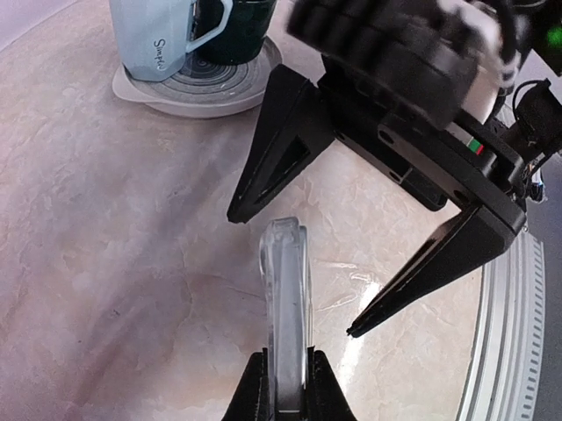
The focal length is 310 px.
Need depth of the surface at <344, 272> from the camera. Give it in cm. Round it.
25 cm

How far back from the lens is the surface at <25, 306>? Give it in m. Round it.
0.17 m

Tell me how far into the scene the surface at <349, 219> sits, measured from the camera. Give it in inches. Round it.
11 in

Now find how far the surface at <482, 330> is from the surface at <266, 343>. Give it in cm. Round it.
22 cm

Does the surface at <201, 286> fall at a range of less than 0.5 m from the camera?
yes

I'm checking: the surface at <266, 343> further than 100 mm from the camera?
yes

